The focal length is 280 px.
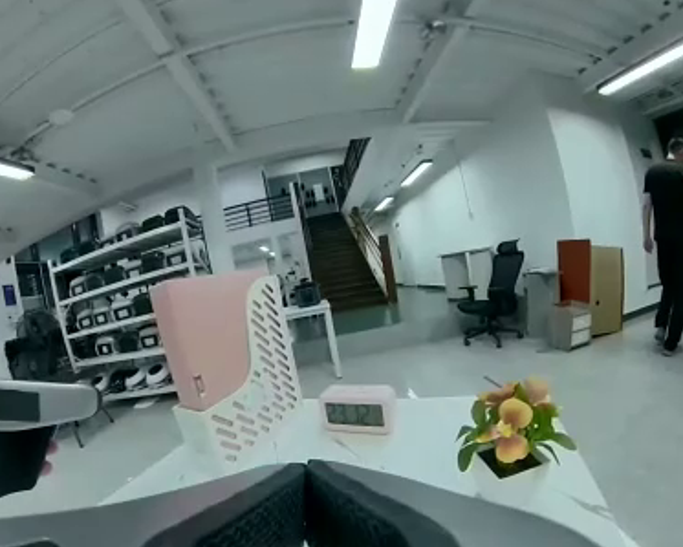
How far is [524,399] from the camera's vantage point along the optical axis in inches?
9.14

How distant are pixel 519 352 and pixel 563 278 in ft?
3.08

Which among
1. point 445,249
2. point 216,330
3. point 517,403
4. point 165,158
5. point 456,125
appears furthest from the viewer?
point 445,249

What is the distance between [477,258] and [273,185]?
3443mm

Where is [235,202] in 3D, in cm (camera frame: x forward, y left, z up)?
(430.2, 169.3, 119.9)

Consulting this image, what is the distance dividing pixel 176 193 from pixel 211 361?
403.7 cm

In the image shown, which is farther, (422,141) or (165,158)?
(422,141)

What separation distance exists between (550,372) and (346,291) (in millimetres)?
3374

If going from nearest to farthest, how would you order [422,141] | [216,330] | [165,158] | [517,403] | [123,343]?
[517,403] → [216,330] → [123,343] → [165,158] → [422,141]

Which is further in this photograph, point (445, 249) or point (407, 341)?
point (445, 249)

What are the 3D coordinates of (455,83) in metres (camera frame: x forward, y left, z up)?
(2.726, -1.242, 2.086)

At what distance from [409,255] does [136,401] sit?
5.05 metres

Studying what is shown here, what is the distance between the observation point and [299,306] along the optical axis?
8.628 feet

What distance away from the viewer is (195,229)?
2.85 m

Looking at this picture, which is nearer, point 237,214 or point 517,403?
point 517,403

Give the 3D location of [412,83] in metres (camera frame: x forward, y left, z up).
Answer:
(2.664, -0.759, 1.985)

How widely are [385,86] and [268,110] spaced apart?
4.104 ft

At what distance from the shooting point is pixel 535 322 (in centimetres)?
269.8

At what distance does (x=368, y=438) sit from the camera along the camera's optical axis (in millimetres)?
421

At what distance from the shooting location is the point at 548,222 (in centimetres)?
275.9

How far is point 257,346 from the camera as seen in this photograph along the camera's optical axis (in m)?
0.47

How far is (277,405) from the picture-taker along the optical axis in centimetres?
48.6

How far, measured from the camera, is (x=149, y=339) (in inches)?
102.59
